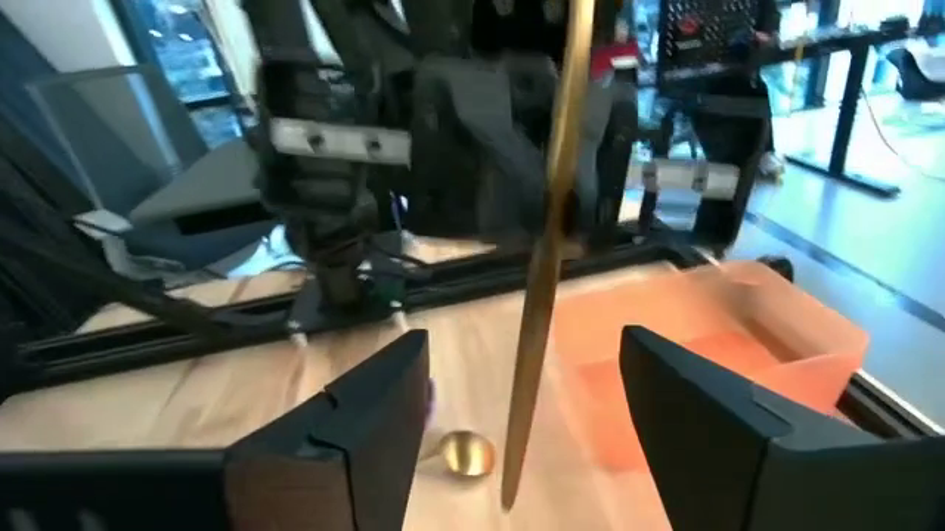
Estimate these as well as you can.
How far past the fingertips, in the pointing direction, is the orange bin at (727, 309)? Roughly 281 millimetres ahead of the tips.
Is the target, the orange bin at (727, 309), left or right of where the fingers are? Should be right.
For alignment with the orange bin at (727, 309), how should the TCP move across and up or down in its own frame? It's 203 millimetres right and 125 millimetres down in the gripper's frame.
